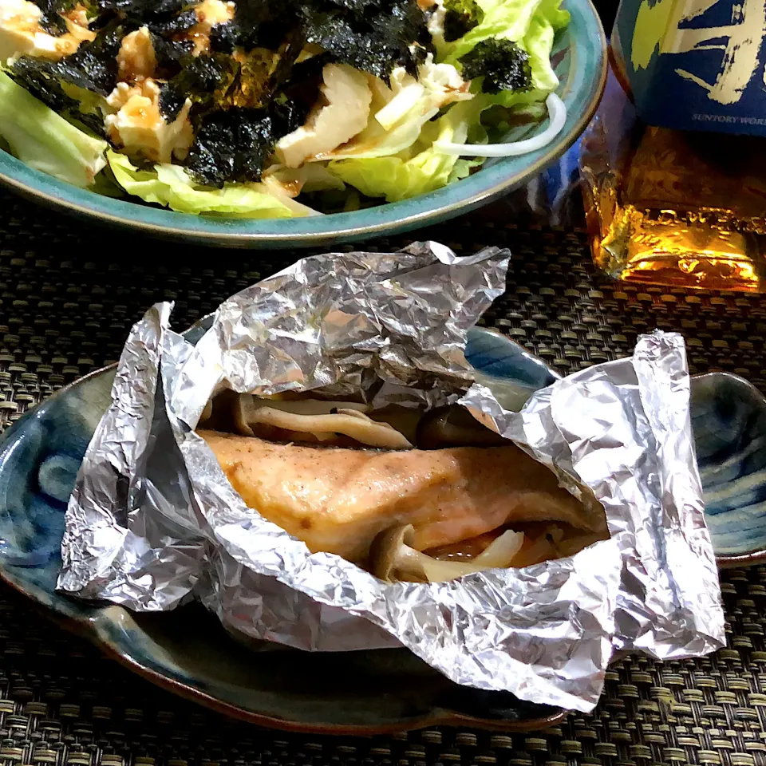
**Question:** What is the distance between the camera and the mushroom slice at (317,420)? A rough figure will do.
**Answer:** 37 cm

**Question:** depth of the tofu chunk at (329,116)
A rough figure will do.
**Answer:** 46 cm

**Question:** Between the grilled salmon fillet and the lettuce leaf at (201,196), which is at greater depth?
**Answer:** the lettuce leaf

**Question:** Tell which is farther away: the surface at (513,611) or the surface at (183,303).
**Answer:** the surface at (183,303)

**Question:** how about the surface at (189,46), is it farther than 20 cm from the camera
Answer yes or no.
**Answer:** yes

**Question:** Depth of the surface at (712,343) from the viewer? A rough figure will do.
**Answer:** 46 cm

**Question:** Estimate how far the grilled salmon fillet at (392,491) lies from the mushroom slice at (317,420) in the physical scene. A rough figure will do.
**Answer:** 4 cm

